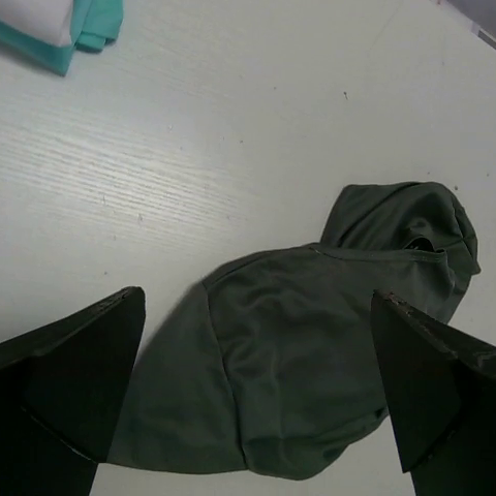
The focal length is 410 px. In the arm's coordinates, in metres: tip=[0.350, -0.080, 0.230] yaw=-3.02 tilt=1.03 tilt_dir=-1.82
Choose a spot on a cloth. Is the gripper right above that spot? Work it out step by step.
Cloth: at (258, 377)
Going straight down, the gripper lands at: (130, 279)
Error right in the image ≈ 0.118 m
Error up in the image ≈ -0.094 m
Image right, in the arm's axes = (cos(yaw), sin(yaw)) = (cos(-3.02), sin(-3.02)) = (-0.993, -0.121)
Image up, in the arm's axes = (-sin(yaw), cos(yaw)) = (0.121, -0.993)
Move = error right * image right + error up * image up = 0.118 * (-0.993, -0.121) + (-0.094) * (0.121, -0.993) = (-0.129, 0.079) m
Target = tip + move = (0.350, -0.080) + (-0.129, 0.079) = (0.221, -0.001) m
Distance to move = sqrt((-0.129)^2 + 0.079^2) = 0.151 m
Lined up (within 0.02 m)? 0.151 >= 0.02, so no
